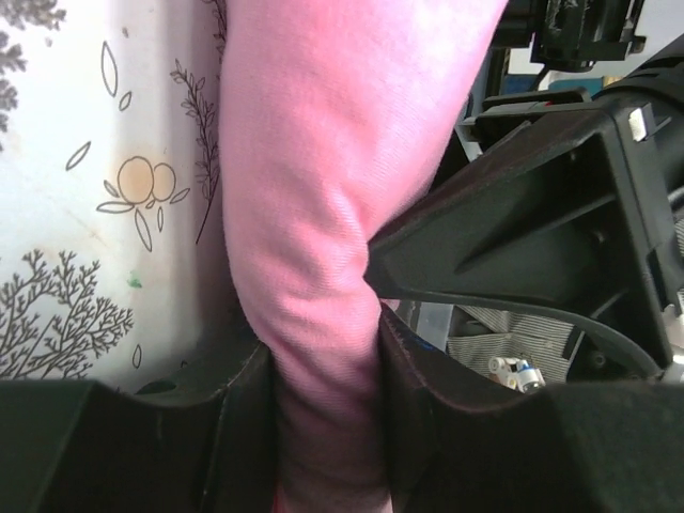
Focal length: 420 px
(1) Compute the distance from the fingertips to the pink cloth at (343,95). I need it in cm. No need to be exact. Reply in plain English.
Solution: I'd put it at 8 cm.
